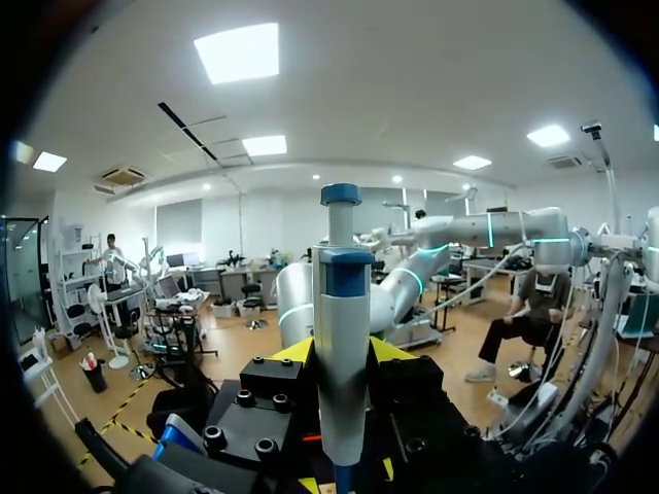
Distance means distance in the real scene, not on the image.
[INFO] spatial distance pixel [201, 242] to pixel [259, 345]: 12.4 ft.
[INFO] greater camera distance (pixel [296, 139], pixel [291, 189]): Pixel [291, 189].
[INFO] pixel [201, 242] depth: 15.6 ft.
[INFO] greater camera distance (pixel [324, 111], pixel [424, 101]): Pixel [324, 111].
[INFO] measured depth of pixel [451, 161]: 11.6 ft.
